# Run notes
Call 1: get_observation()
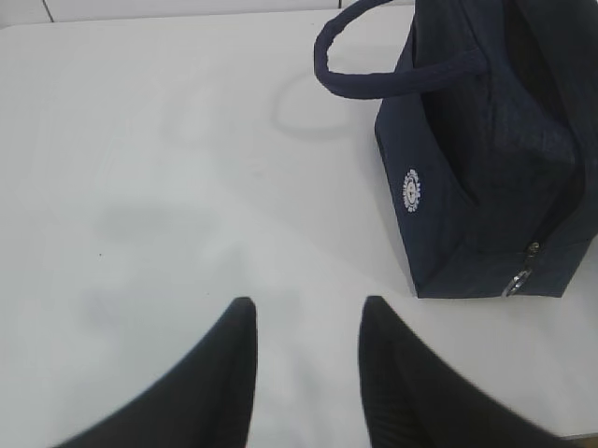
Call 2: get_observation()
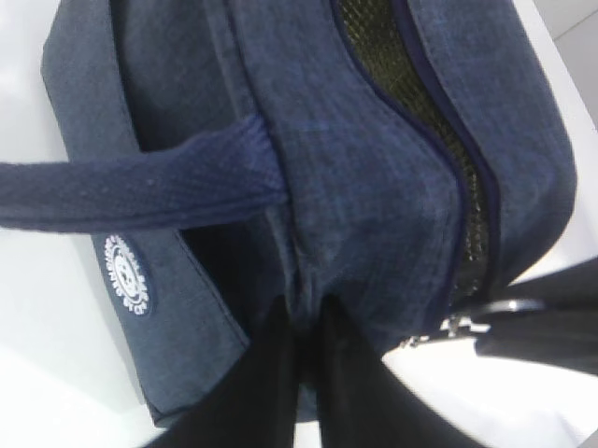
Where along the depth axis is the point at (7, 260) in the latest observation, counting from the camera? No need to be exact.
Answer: 260 millimeters
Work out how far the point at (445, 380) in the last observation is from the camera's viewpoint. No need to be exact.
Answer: 373 millimeters
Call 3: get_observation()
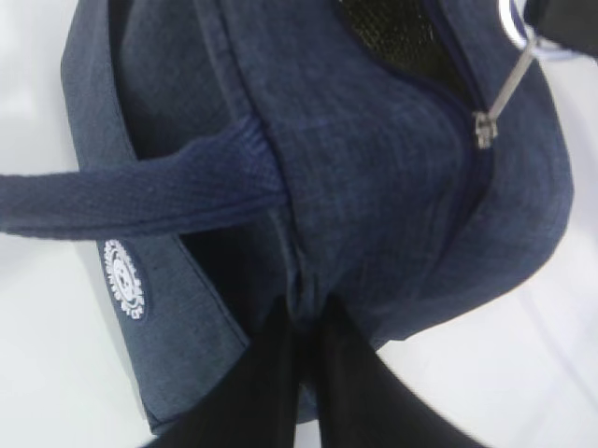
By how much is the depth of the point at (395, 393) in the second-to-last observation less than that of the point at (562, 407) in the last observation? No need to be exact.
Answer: 310 millimeters
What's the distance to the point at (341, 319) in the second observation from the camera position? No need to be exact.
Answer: 101 millimeters
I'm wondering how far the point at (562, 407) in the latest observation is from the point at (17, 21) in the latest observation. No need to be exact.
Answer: 508 millimeters
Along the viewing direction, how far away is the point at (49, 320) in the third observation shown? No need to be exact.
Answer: 267 millimeters
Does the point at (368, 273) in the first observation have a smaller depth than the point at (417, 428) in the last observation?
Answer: no
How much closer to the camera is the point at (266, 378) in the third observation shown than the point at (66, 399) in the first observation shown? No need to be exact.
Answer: 245 millimeters
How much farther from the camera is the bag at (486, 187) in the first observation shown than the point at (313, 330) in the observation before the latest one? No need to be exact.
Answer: 171 millimeters
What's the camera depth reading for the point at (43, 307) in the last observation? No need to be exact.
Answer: 268 millimeters
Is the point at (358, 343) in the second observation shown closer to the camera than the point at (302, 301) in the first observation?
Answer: yes
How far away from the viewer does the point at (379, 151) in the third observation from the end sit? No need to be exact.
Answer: 466 millimeters
